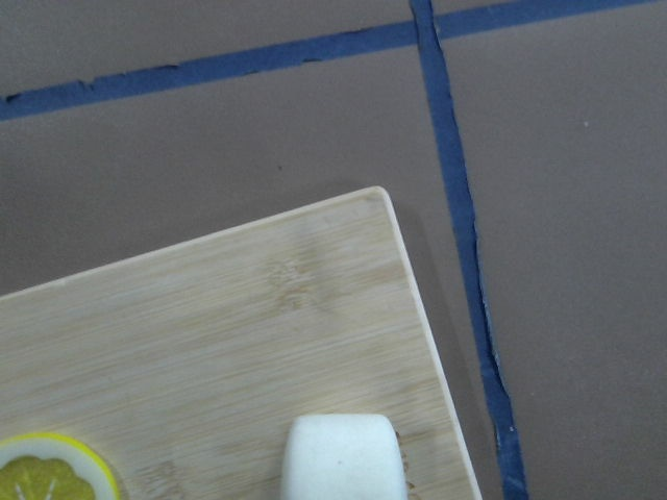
| the spot at pixel x=347, y=116 depth value | 7 inches |
| the spot at pixel x=521, y=168 distance from viewpoint | 7 inches |
| the spot at pixel x=206, y=399 z distance from camera | 7 inches |
| 3D distance between the spot at pixel x=521, y=168 and the spot at pixel x=615, y=288 | 2 inches |
